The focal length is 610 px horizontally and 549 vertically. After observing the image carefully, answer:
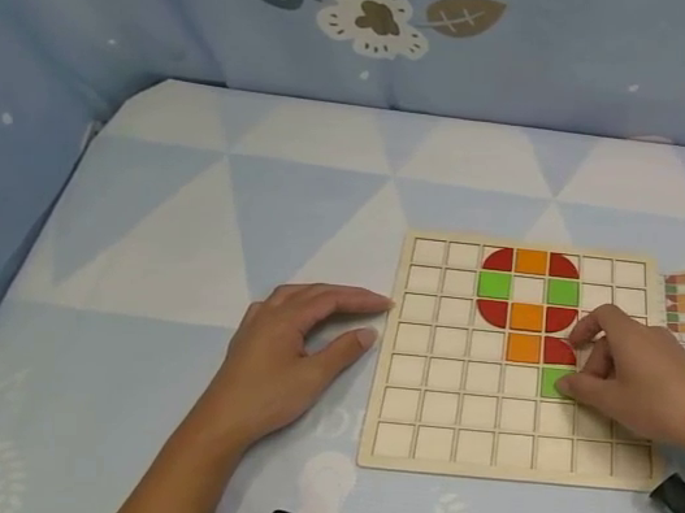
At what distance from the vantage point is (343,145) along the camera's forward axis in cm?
60.9

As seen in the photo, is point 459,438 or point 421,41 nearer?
point 459,438

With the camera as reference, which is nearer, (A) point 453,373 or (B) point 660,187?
(A) point 453,373

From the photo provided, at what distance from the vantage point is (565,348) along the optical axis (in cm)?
46.1

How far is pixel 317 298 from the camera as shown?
0.467m

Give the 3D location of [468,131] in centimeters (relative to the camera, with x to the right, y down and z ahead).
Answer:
(12.2, -13.9, 60.9)

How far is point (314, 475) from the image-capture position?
443 millimetres

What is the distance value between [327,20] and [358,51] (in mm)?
43

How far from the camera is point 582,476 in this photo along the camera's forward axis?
412 mm

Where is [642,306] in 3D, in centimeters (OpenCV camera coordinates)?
(24.8, 4.6, 47.4)

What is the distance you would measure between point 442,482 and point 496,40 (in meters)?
0.394

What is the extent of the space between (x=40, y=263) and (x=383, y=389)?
29.5cm

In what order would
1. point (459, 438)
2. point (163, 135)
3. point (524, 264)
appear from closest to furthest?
point (459, 438) → point (524, 264) → point (163, 135)

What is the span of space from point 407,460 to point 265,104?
405 mm

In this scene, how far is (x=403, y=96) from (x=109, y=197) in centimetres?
27.7

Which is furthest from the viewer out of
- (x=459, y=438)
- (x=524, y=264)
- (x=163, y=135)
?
(x=163, y=135)

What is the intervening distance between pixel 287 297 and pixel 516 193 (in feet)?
0.768

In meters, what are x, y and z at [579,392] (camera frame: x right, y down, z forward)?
(0.164, 0.108, 0.409)

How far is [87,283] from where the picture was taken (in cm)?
54.8

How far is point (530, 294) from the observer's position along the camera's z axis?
493 millimetres

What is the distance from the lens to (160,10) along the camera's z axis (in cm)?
60.4

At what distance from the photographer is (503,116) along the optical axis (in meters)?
0.598

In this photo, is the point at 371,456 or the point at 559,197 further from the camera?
the point at 559,197
